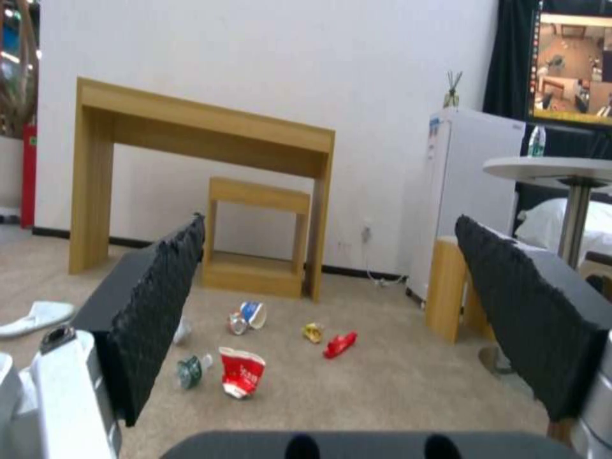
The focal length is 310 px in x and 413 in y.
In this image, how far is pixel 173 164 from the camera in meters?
2.186

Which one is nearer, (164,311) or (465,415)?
(164,311)

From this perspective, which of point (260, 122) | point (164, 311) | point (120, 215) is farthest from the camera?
point (120, 215)

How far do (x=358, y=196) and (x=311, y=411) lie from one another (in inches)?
64.52

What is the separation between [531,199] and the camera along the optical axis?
2582mm

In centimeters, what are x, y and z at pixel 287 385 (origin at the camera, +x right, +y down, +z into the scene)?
(-6.3, 40.1, 104.6)

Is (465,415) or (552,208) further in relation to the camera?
(552,208)

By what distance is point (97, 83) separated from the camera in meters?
1.526

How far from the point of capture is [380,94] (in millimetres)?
2383

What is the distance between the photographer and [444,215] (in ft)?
6.288

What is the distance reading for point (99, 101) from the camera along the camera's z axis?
1.533 metres

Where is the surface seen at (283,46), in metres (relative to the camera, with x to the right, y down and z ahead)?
(-0.163, -0.992, 2.239)

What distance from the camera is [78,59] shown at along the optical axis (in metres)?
2.034

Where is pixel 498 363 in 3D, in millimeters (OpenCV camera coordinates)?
(918, 481, 1447)

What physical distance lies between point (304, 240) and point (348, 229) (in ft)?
2.360

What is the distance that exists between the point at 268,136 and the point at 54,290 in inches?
45.36

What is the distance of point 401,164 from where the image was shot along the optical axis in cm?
245.4

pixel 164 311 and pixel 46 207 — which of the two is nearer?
pixel 164 311

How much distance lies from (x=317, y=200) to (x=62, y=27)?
1872mm

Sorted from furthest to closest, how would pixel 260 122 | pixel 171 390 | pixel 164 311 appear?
pixel 260 122 → pixel 171 390 → pixel 164 311

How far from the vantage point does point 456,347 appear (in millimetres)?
1536

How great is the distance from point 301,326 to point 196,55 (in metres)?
1.618

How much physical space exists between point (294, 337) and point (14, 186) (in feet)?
7.482
